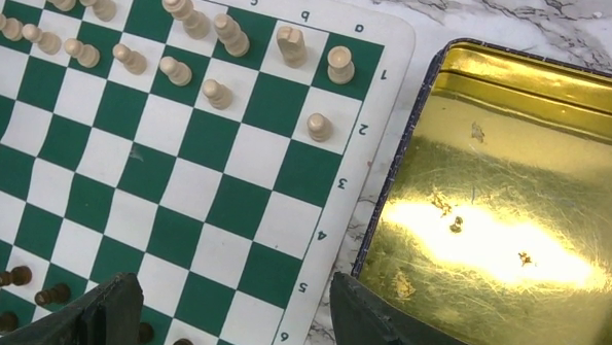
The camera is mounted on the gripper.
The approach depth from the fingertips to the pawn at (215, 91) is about 171 mm.
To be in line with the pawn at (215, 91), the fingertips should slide 16 mm left.
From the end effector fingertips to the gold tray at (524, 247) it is 207 mm.
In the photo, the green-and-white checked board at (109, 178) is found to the left of the gripper.
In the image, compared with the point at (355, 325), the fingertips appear higher.
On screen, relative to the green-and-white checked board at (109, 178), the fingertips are lower.
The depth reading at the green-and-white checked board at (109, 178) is 335 mm.
